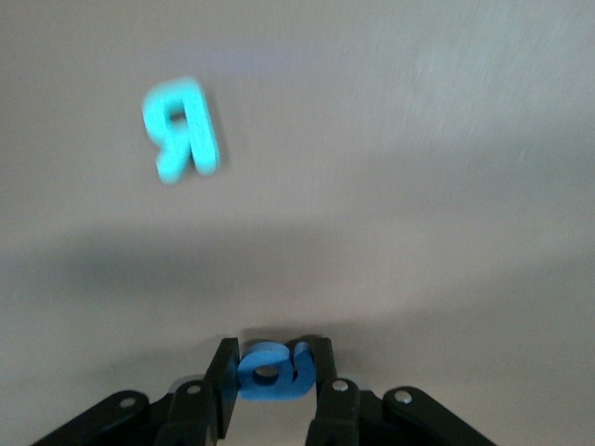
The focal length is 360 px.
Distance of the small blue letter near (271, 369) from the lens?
0.155 meters
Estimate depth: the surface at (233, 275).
0.163 meters
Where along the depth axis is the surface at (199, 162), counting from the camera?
0.149 meters
